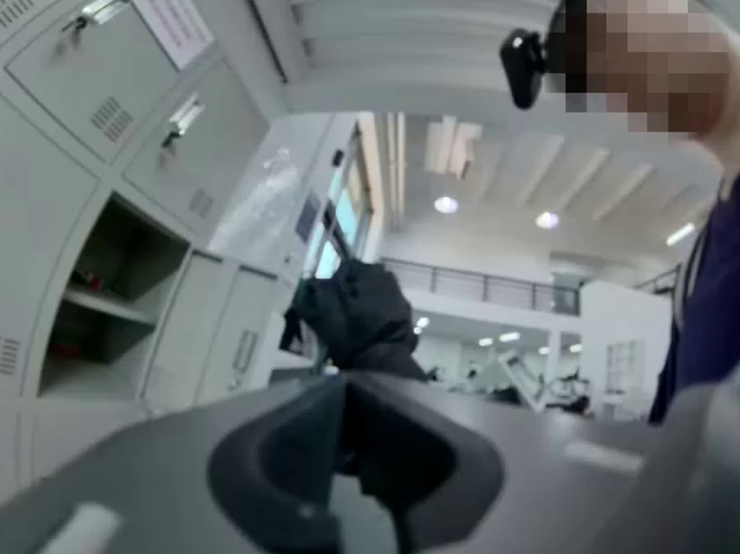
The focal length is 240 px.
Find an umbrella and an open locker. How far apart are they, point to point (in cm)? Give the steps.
Umbrella: at (351, 313), depth ~ 20.0 cm
Open locker: at (116, 284), depth ~ 65.1 cm
Gap in the image plane ~ 77.8 cm
Depth gap = 65.1 - 20.0 = 45.1 cm
Straight-line distance = sqrt(gap in the image plane**2 + depth gap**2) = sqrt(77.8**2 + 45.1**2) = 89.9 cm
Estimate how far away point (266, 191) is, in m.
1.012
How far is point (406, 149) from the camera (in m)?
4.438
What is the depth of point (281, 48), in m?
1.250
